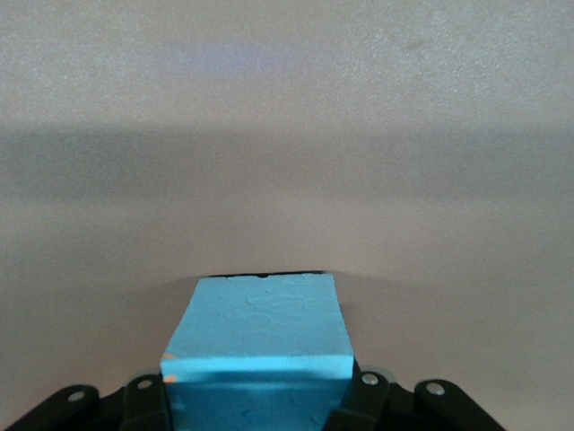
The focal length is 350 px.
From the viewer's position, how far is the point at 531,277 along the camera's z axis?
172mm

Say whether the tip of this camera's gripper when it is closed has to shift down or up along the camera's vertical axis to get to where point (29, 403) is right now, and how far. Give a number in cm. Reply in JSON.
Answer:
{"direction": "down", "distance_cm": 4.2}

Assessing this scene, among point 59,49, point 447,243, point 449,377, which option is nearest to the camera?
point 59,49

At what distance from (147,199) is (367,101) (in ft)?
0.35

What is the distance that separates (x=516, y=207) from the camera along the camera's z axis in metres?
0.16

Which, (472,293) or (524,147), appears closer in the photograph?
(524,147)

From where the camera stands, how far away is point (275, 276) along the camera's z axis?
16.3cm

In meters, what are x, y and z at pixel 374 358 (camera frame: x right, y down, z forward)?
(0.045, 0.075, 0.184)

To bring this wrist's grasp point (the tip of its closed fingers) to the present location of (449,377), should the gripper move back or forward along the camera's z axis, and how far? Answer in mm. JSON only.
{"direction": "forward", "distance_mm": 25}

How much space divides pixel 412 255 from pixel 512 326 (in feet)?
0.23

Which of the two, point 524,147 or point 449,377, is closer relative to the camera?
point 524,147

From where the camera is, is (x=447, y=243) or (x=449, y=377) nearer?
(x=447, y=243)

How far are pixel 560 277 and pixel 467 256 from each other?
2.00 inches

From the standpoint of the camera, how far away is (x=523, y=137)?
152mm

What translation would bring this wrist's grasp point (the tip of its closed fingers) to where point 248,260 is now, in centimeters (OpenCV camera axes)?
(-0.8, -3.9, 0.2)

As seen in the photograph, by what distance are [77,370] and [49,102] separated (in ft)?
0.44

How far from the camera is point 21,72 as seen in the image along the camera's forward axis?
0.14 meters

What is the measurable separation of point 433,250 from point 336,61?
97 mm

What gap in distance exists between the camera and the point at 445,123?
0.490 feet

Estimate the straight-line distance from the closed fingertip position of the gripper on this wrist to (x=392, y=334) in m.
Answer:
0.07

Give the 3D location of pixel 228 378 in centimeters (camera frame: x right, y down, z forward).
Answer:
(-1.9, 5.1, 10.8)

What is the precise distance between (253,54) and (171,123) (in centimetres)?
4.5

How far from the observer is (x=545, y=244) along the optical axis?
0.17 m

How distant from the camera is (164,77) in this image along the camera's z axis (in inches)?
5.58

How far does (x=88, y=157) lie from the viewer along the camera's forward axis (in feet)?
0.49

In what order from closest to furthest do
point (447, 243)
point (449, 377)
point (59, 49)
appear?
point (59, 49)
point (447, 243)
point (449, 377)

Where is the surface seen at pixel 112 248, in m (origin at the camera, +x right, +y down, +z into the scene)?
(-0.083, 0.015, 0.163)
